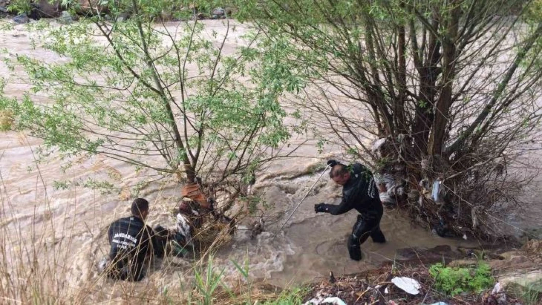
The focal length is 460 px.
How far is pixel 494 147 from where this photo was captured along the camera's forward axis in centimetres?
602

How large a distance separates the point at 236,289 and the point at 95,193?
12.0 ft

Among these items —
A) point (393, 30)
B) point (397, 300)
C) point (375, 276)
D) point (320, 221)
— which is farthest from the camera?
point (320, 221)

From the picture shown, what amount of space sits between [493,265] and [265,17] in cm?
383

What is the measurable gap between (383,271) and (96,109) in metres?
3.74

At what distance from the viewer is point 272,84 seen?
4379 mm

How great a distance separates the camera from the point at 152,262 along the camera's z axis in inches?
212

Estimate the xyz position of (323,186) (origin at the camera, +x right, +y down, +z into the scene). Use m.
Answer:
(0.87, 0.57, 7.75)

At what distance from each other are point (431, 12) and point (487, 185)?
2.68 m

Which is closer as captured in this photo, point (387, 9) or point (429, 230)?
point (387, 9)

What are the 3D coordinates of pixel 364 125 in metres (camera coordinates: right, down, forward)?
(1.45, -0.42, 7.23)

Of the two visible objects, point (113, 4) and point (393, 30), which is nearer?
point (113, 4)

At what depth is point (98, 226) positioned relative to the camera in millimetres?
6000

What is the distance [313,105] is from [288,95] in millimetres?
2798

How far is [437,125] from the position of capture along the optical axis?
19.4 ft

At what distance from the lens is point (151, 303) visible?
129 inches

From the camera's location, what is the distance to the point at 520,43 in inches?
206

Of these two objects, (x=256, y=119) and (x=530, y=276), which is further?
(x=256, y=119)

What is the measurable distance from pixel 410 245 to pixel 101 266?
393 centimetres

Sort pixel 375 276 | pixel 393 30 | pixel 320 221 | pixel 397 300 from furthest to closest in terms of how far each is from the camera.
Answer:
pixel 320 221, pixel 393 30, pixel 375 276, pixel 397 300

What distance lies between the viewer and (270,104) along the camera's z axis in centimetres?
459

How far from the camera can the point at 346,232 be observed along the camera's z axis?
6.57 meters

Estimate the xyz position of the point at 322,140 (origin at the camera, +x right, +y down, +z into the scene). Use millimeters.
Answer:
(645, -153, 5801)
